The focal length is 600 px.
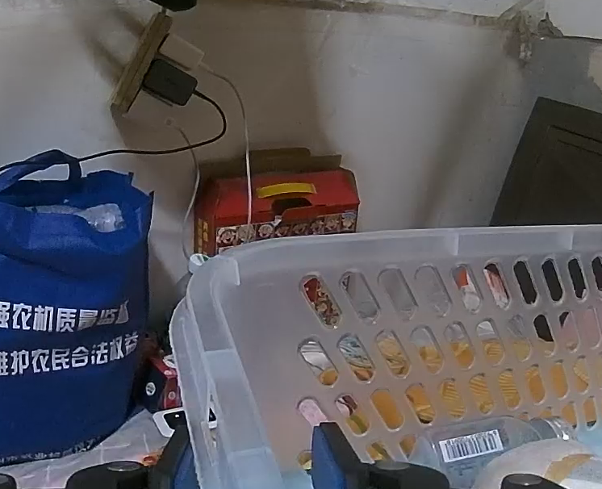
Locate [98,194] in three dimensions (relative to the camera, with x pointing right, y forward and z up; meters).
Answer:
(-0.250, 0.719, 0.066)

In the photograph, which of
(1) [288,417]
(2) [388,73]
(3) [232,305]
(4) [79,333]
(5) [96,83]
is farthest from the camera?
(2) [388,73]

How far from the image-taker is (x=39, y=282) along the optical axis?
0.628 metres

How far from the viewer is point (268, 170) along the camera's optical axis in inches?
36.89

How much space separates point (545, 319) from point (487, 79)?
3.217 ft

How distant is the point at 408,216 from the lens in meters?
1.154

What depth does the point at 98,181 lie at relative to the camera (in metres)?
0.742

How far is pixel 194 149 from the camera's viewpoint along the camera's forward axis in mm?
851

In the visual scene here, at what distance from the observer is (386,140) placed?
105.3 centimetres

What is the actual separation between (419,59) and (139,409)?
75.2cm

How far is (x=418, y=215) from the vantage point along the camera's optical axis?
116.6cm

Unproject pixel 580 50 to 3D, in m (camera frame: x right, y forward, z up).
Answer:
(0.592, 1.130, 0.418)

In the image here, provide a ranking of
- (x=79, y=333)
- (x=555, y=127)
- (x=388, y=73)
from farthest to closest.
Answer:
(x=555, y=127) → (x=388, y=73) → (x=79, y=333)

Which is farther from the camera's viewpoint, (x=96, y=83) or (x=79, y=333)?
(x=96, y=83)

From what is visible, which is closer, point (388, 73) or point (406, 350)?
point (406, 350)

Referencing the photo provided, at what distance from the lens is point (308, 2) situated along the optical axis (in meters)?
0.876

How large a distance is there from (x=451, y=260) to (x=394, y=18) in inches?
32.89

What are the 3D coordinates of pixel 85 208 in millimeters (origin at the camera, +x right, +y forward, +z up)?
(-255, 683, 46)

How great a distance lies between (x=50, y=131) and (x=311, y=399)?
0.624m

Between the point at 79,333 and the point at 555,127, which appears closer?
the point at 79,333

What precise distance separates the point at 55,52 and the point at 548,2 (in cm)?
101.7

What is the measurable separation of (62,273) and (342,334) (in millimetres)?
490

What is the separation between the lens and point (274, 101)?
2.968ft
